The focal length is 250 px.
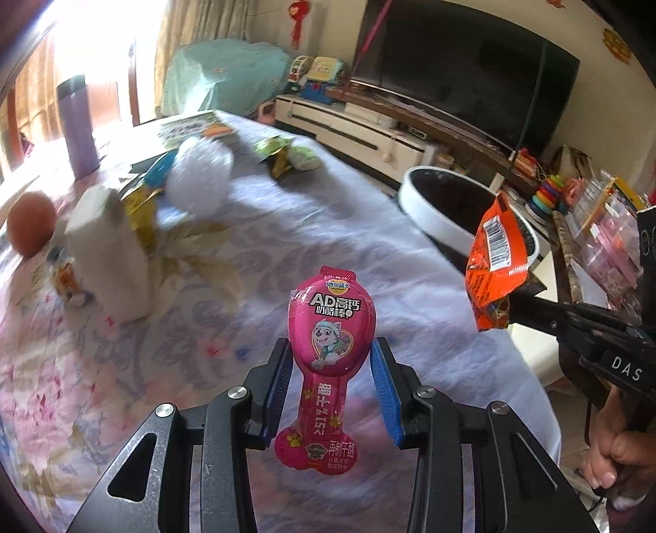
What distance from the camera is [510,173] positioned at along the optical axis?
0.867m

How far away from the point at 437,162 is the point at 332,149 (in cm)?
66.9

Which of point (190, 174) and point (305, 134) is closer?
point (190, 174)

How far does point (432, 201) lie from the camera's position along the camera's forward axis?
15.64 inches

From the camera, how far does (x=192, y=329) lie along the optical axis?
0.475ft

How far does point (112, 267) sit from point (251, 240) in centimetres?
11.4

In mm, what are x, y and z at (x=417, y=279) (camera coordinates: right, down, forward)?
(70, -4, 203)

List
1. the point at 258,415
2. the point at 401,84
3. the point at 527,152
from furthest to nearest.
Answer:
1. the point at 401,84
2. the point at 527,152
3. the point at 258,415

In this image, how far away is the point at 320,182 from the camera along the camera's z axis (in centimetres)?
28.0

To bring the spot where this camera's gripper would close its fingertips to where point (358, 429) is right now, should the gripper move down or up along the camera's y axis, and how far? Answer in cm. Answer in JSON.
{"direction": "down", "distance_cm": 4.7}

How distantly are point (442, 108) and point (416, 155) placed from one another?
0.353 metres

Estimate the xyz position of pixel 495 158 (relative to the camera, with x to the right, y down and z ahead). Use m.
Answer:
(0.762, -0.580, 0.902)

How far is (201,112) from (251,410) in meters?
0.520

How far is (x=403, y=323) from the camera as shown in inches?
6.83

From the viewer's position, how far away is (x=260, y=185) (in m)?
0.256

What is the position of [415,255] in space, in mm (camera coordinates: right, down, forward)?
(75, -25, 219)

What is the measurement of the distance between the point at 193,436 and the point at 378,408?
0.104 metres

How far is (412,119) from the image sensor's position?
3.361ft

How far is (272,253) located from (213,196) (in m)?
0.075

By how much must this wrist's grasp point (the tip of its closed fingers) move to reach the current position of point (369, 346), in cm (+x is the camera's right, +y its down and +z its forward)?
(1.8, -0.6, -1.6)

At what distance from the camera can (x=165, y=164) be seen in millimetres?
178

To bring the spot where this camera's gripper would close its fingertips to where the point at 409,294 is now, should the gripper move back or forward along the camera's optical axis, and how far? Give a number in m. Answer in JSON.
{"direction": "forward", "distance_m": 0.061}

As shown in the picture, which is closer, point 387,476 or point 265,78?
point 387,476

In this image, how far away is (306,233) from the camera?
0.214 meters

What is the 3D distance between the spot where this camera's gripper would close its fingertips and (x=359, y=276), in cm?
7.9

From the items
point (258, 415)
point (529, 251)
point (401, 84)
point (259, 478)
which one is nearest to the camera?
point (258, 415)

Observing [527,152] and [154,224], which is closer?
[154,224]
